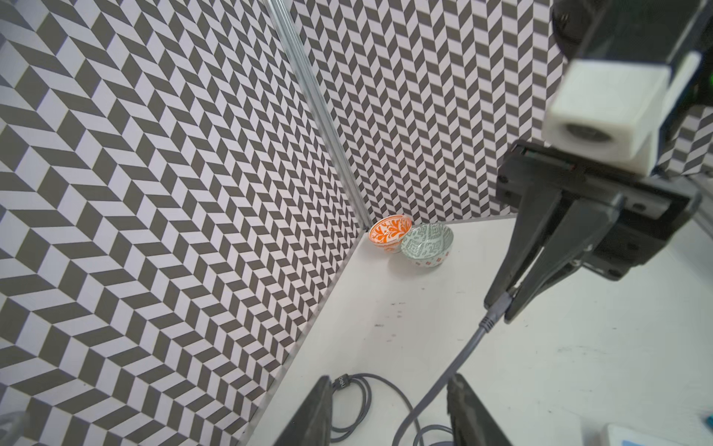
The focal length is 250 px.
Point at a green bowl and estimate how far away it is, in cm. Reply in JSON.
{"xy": [427, 243], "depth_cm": 58.0}
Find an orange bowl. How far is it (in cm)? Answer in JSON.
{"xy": [390, 229], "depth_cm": 65.1}
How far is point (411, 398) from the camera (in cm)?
36.3
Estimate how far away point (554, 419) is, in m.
0.292
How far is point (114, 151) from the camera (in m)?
0.296
